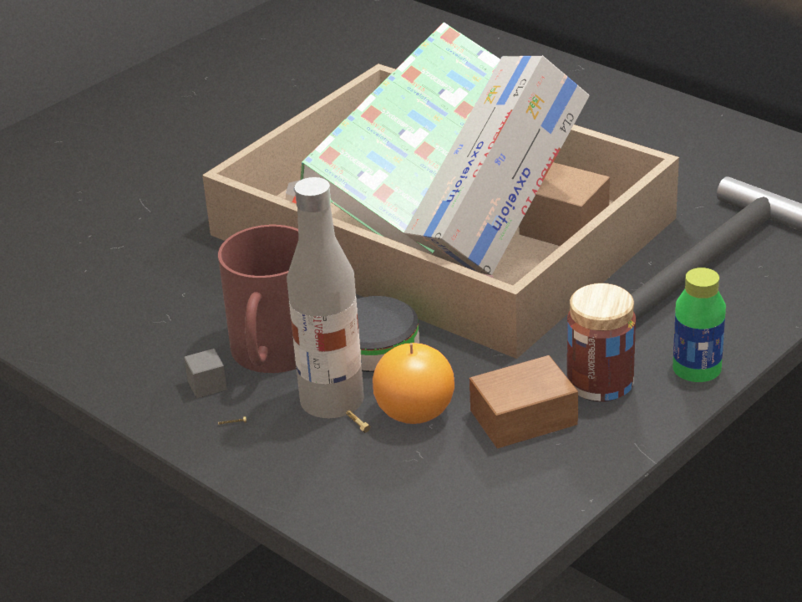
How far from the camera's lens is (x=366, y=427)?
5.092ft

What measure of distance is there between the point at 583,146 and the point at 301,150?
1.034ft

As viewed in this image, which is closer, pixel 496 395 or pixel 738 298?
pixel 496 395

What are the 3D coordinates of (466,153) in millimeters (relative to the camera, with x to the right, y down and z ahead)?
(64, -144, 1671)

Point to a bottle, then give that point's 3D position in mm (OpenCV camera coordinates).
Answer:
[699,328], at (272, 25, 1556)

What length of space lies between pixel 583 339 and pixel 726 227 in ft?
0.992

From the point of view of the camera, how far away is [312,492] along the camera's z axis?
1.491 meters

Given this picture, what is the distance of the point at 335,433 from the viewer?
1557mm

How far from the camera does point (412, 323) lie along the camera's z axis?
1.631 meters

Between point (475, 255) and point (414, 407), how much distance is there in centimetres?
19.3

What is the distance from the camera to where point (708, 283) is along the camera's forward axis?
1.543m

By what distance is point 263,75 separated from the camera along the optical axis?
2145 millimetres

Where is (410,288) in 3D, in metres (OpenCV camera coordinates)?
(0.009, -0.012, 1.682)

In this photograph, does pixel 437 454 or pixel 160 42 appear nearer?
pixel 437 454

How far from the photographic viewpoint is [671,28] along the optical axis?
2.046 metres

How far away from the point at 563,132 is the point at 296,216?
11.18 inches

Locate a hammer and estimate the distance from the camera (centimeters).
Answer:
(719, 239), 174.4 centimeters

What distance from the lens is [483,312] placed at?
5.356 feet
